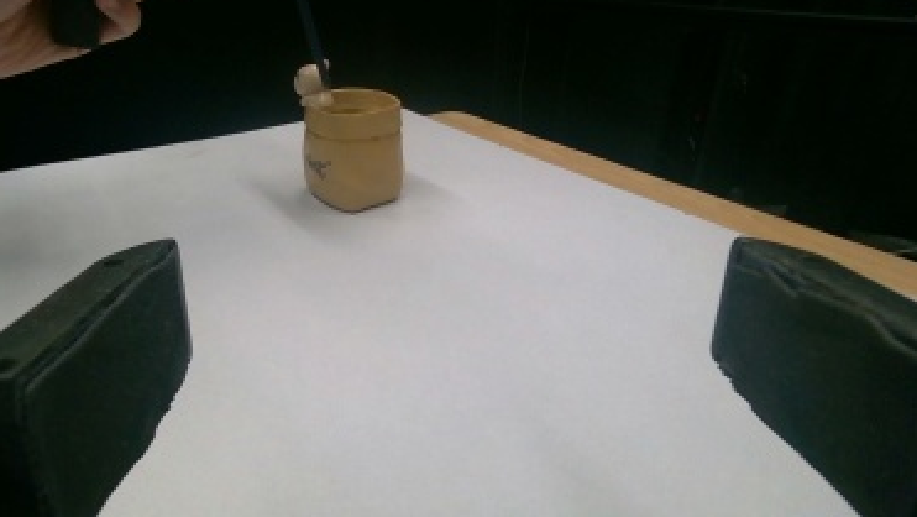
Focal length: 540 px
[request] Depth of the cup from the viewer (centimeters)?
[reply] The depth is 38.6 cm.
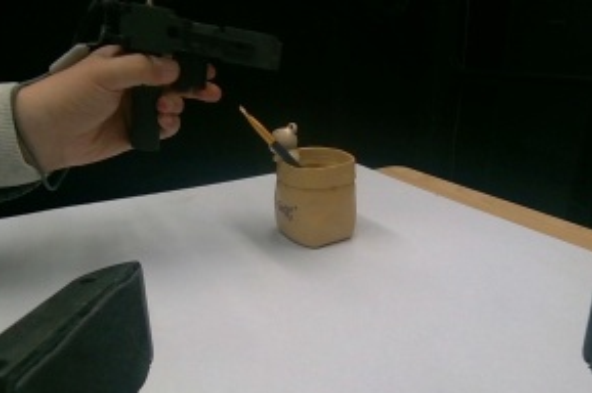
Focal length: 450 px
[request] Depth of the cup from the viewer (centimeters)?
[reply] The depth is 39.1 cm.
